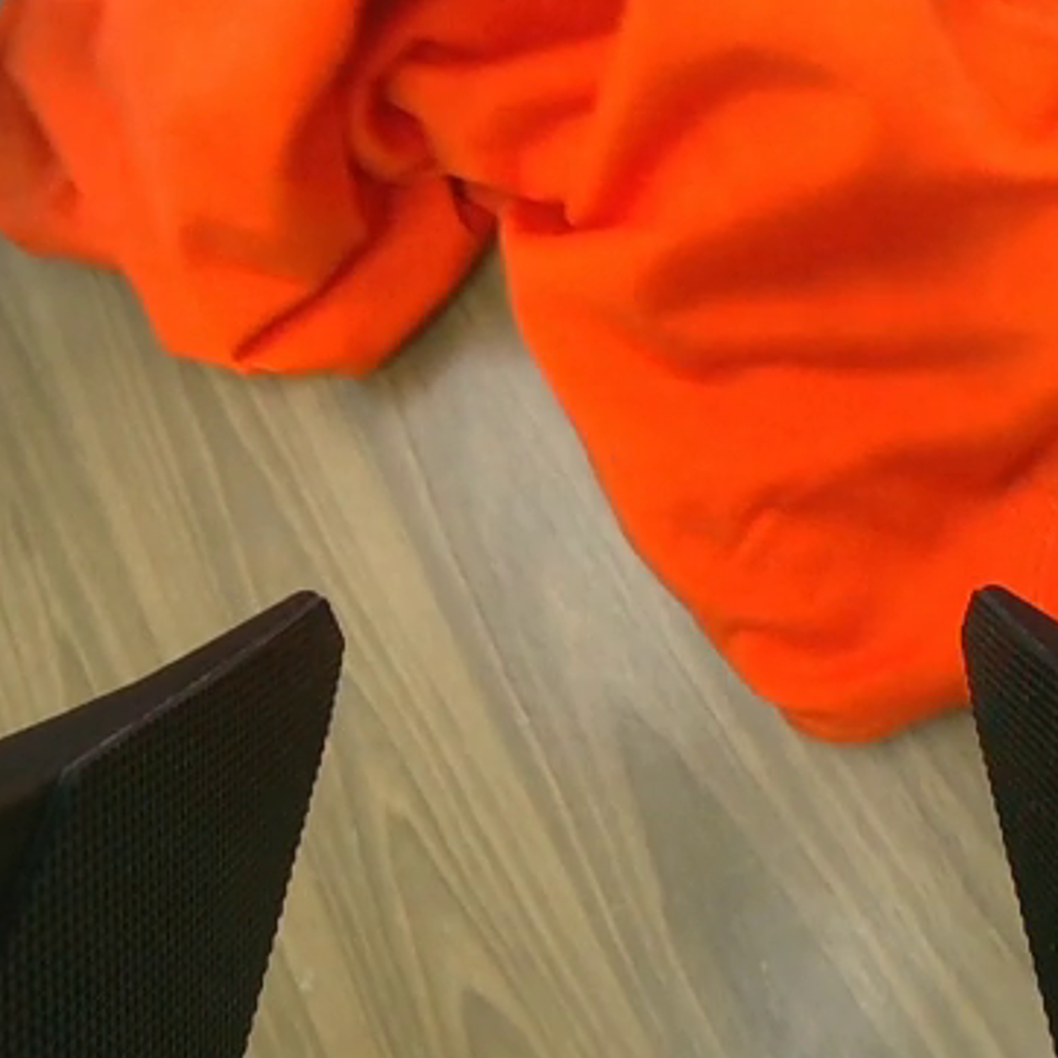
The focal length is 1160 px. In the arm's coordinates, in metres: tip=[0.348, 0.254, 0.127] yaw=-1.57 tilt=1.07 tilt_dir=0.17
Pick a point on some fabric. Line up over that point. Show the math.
Fabric: pixel (787, 54)
Where the gripper would land: (793, 636)
Error right in the picture ≈ 0.014 m
Error up in the picture ≈ 0.094 m
Picture right, in the arm's axes = (cos(yaw), sin(yaw)) = (cos(-1.57), sin(-1.57)) = (0.001, -1.000)
Picture up, in the arm's axes = (-sin(yaw), cos(yaw)) = (1.000, 0.001)
Move = error right * picture right + error up * picture up = 0.014 * (0.001, -1.000) + 0.094 * (1.000, 0.001) = (0.094, -0.014) m
New position = tip + move = (0.348, 0.254) + (0.094, -0.014) = (0.442, 0.240) m
Distance to move = sqrt(0.094^2 + (-0.014)^2) = 0.095 m
Lined up before moving (within 0.02 m)? 0.095 >= 0.02, so no
